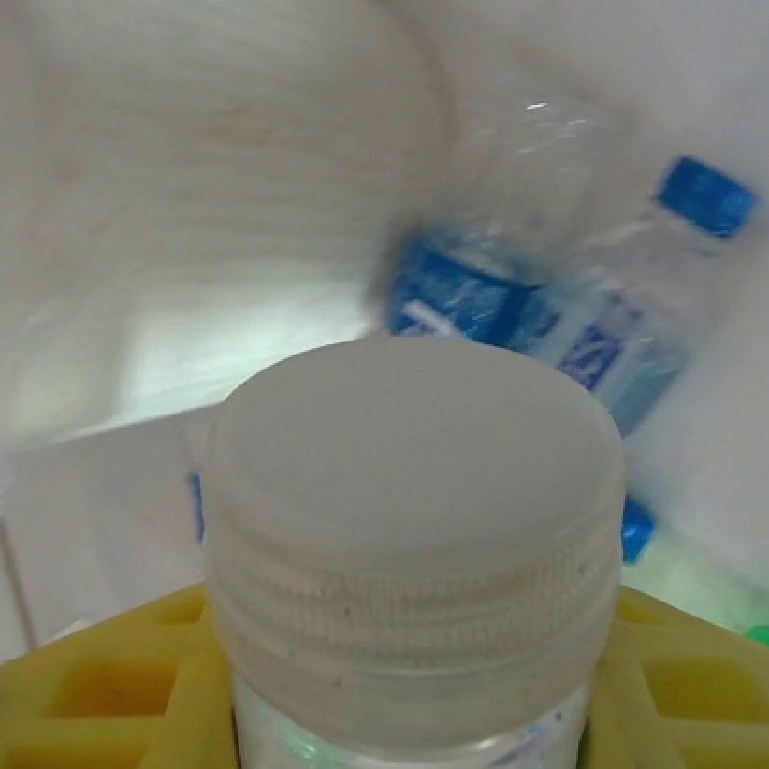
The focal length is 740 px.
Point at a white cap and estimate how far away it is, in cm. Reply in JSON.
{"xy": [414, 494], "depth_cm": 6.2}
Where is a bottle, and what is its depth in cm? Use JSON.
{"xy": [476, 261], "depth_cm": 29.4}
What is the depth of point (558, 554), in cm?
6.1
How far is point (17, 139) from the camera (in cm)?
18.6
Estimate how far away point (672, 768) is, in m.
0.06
